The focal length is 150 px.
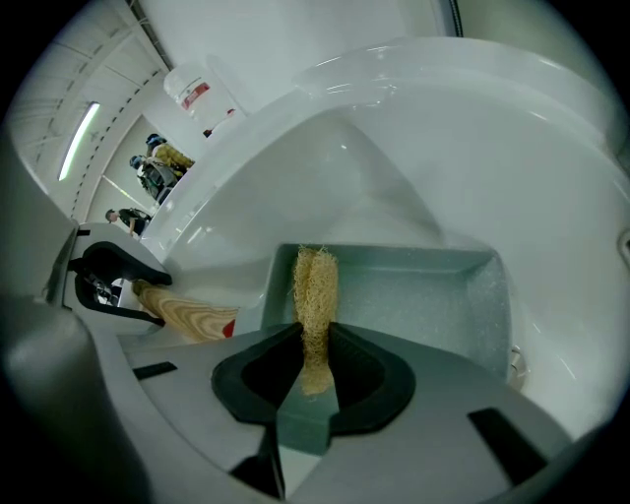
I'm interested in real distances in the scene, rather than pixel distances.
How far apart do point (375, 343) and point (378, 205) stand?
14.9 centimetres

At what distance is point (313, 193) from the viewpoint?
0.526 ft

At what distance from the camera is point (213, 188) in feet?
0.56

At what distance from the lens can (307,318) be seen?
9.8 cm

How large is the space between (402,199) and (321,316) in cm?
14.1

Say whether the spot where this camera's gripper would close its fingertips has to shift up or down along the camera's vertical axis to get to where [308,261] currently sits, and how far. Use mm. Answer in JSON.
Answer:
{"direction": "up", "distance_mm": 45}

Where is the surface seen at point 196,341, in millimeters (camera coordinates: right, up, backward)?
(-99, -75, -93)

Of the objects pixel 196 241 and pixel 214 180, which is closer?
pixel 196 241

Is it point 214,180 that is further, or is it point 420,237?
point 214,180

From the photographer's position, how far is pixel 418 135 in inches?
3.39

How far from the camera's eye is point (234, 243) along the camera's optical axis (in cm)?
14.5

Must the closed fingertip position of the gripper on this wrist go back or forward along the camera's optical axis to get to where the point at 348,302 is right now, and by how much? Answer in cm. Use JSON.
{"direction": "forward", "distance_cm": 2.2}

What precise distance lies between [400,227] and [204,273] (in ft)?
0.73

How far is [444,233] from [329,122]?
164 mm

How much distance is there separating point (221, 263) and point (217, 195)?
0.07 m

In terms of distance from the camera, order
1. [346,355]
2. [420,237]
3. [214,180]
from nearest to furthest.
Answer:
[346,355] < [420,237] < [214,180]

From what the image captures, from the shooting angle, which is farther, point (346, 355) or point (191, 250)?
point (191, 250)

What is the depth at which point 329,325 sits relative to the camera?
0.10m

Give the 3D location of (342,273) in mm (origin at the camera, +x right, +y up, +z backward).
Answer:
(25, -21, -139)

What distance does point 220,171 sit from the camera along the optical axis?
17.6 cm

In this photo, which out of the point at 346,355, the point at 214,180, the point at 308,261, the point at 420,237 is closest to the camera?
the point at 346,355

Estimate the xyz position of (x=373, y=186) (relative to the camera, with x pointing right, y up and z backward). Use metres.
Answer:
(0.068, 0.076, -0.160)

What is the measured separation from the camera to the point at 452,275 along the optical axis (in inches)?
4.32

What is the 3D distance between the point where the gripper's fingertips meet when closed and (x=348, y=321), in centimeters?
4.1

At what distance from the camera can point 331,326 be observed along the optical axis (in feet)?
0.31

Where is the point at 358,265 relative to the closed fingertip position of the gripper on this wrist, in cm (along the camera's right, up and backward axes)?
(4.7, 4.0, -2.7)

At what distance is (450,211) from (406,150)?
0.07m
